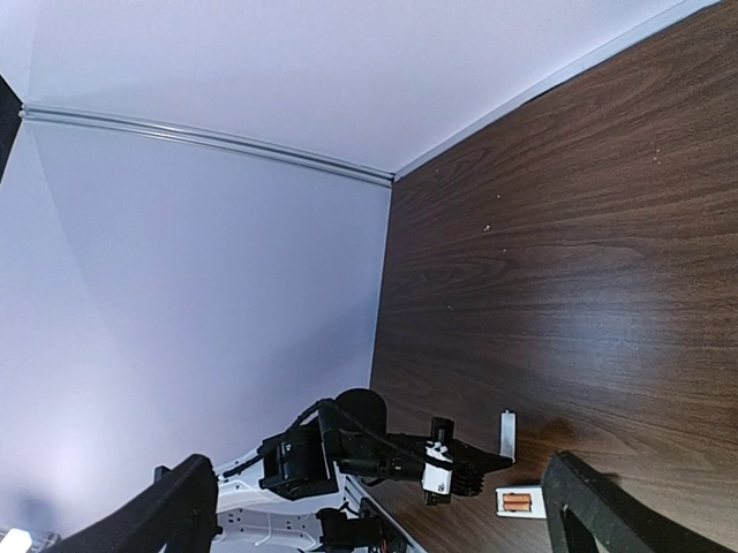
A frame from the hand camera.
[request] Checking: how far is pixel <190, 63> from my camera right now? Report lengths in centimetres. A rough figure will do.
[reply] 53
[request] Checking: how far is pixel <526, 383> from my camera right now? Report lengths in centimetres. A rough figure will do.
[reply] 43
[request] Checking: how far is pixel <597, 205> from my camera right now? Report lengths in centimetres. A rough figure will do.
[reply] 37
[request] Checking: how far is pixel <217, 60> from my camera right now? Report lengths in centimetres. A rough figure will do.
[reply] 53
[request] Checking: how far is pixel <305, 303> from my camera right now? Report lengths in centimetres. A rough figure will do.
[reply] 85
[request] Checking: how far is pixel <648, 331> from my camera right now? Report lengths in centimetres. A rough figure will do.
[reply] 30
